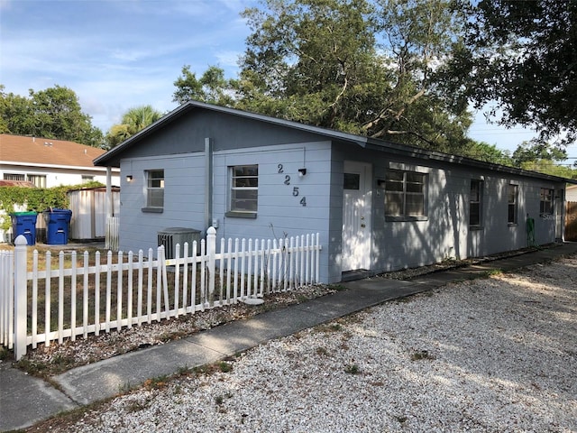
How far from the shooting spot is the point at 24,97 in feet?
136

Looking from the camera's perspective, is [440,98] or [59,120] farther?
[59,120]

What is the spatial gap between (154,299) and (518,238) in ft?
45.7

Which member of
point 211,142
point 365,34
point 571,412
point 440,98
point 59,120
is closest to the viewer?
point 571,412

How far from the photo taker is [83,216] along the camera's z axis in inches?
639

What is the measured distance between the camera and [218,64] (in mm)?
25641

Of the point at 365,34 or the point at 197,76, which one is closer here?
the point at 365,34

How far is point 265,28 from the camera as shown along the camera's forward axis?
2192 cm

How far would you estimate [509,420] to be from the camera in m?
3.43

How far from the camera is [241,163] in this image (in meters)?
9.91

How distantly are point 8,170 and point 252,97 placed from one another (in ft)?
38.9

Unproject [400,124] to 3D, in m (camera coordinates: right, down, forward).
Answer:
(5.82, -4.75, 22.73)

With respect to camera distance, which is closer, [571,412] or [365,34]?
[571,412]

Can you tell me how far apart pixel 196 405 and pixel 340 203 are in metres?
5.35

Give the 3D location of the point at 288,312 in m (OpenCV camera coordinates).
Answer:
(0.01, 1.41, 6.46)

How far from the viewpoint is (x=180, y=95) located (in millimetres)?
26953

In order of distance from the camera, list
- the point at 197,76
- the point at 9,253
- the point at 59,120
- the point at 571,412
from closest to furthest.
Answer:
1. the point at 571,412
2. the point at 9,253
3. the point at 197,76
4. the point at 59,120

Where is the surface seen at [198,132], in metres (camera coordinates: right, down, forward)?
(-2.24, -2.10, 10.93)

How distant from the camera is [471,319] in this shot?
6422mm

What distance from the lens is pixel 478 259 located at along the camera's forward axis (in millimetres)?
13062

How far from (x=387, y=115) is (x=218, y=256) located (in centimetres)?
1708

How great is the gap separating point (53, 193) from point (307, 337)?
14.5 metres

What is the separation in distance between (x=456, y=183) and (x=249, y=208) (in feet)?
20.0
